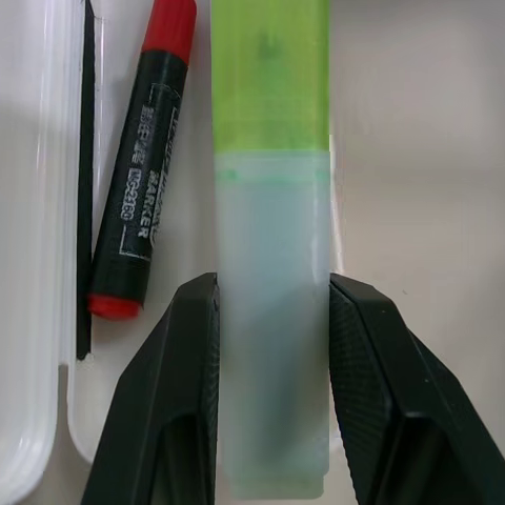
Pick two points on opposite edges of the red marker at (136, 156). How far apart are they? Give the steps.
Actual span ≈ 1.7 cm
Edge pixels: (118, 153), (168, 163)
Span in pixels = sqrt((168 - 118)^2 + (163 - 153)^2) = 51 px
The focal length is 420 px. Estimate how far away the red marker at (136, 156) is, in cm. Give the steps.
Depth = focal length * actual span / span in pixels = 420 * 1.7 / 51 = 14.0 cm
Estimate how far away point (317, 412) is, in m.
0.090
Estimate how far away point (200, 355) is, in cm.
6.8
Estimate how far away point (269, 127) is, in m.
0.086
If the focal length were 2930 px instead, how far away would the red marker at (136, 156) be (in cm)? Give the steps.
Depth = focal length * actual span / span in pixels = 2930 * 1.7 / 51 = 97.7 cm
